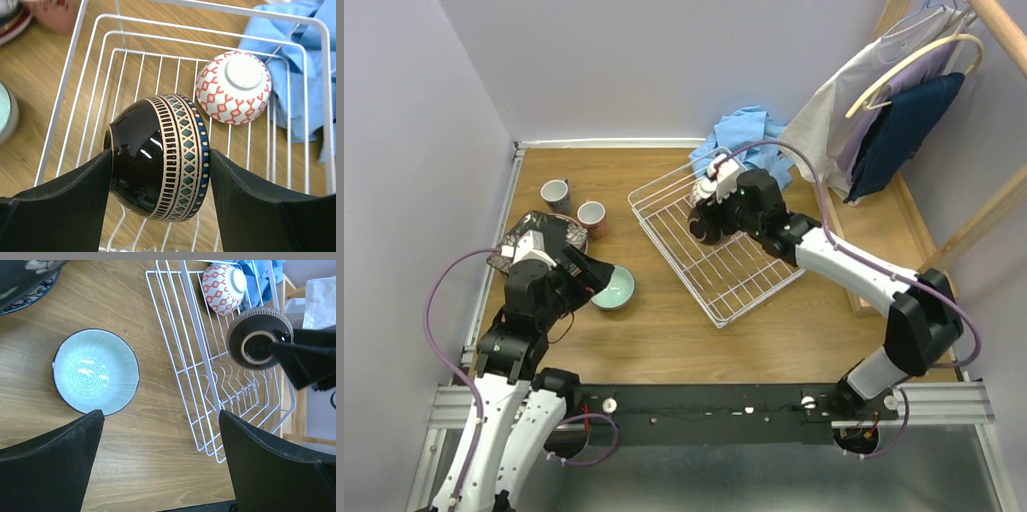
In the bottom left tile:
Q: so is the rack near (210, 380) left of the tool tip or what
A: nope
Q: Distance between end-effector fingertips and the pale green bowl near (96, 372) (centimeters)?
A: 18.9 centimeters
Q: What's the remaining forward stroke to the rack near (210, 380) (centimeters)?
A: 14.1 centimeters
